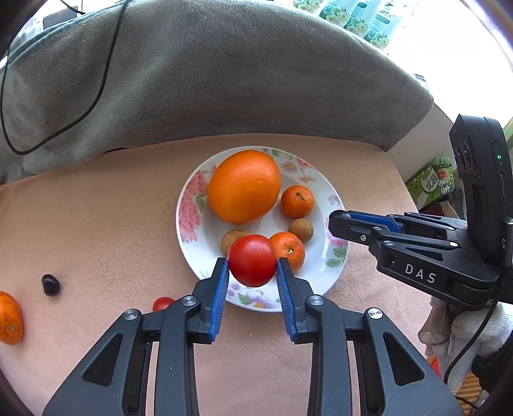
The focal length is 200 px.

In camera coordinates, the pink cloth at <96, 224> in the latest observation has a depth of 17 cm.
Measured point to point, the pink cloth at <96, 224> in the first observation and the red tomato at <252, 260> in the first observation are 18 cm apart.
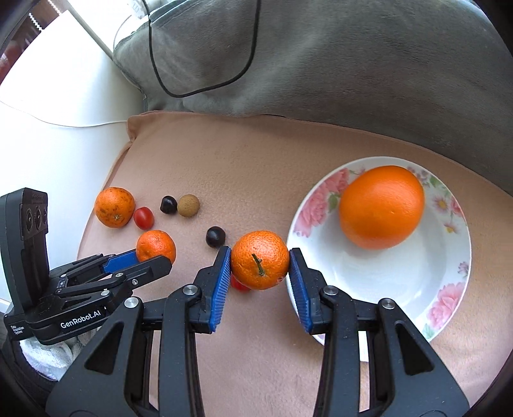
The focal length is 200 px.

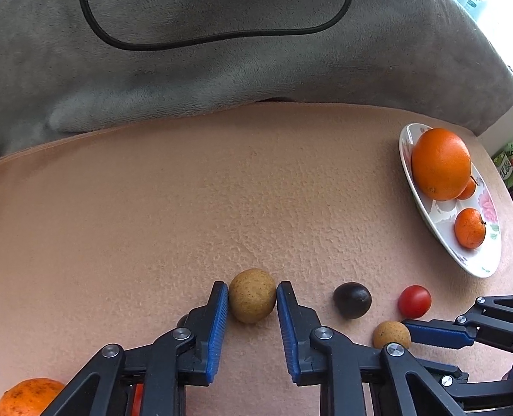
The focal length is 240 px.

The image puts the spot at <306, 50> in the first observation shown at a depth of 14 cm.
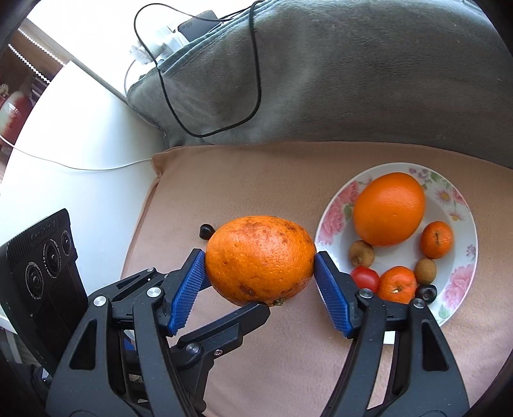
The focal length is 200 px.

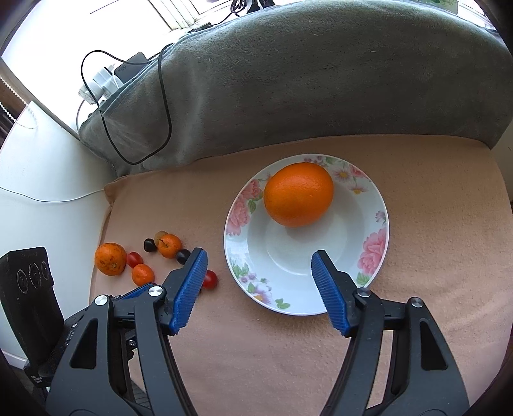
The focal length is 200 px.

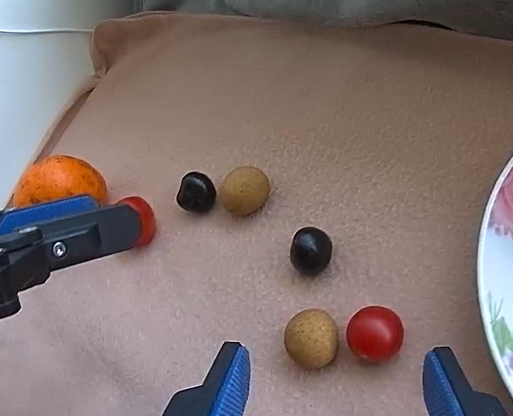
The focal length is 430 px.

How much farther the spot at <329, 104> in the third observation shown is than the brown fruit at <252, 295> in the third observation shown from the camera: 10 cm.
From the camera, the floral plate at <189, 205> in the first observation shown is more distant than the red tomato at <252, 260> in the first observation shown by 7 cm.
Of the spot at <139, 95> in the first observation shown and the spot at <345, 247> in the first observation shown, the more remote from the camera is the spot at <345, 247> in the first observation shown.
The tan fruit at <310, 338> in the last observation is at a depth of 18 cm.
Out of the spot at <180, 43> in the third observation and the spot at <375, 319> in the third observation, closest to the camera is the spot at <180, 43> in the third observation.
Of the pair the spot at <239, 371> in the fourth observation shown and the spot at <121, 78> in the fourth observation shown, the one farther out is the spot at <121, 78> in the fourth observation shown.
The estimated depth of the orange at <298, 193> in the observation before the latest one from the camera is 18 cm.
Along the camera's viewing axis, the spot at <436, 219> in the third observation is 18 cm out.
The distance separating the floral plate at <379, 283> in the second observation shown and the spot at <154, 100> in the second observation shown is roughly 47 cm.
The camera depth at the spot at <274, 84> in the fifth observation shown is 18 cm.
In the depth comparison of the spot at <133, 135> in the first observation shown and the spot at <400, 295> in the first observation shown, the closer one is the spot at <133, 135> in the first observation shown.
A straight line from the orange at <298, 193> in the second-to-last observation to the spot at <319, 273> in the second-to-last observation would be 9 cm long.
